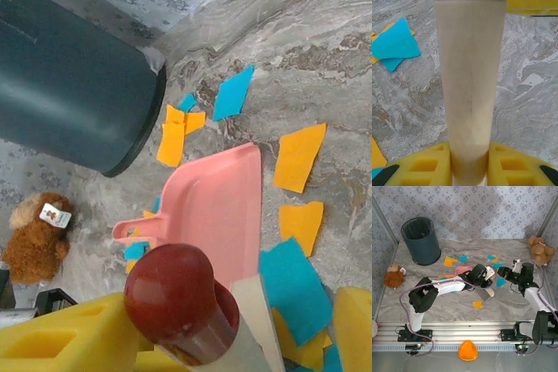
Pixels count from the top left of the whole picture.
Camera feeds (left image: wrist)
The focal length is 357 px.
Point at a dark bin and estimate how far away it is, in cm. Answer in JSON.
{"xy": [40, 71], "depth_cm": 46.8}
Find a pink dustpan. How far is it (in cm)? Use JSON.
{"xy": [213, 208], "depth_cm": 38.1}
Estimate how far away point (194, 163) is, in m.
0.392
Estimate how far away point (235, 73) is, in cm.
43.6
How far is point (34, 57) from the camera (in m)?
0.462
